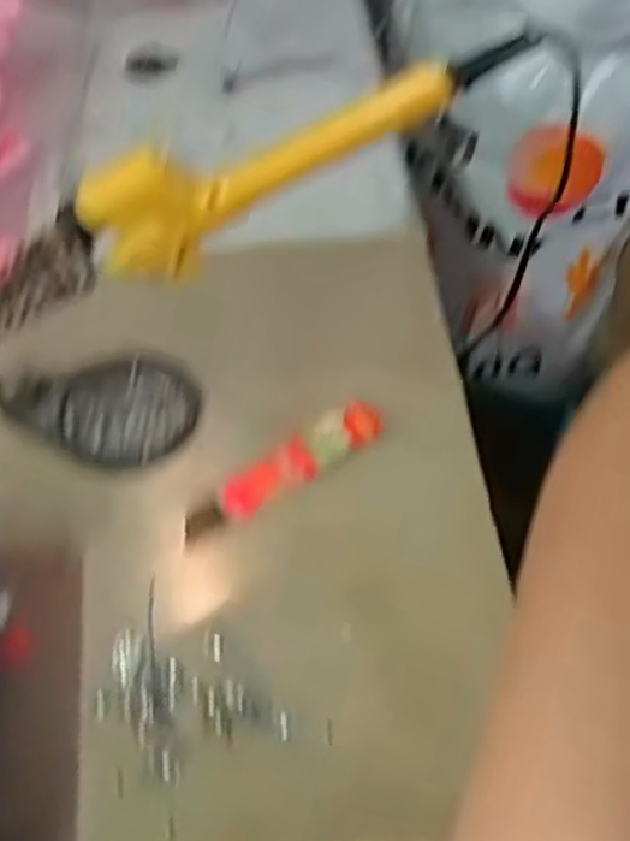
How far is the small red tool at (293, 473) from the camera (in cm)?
40.3
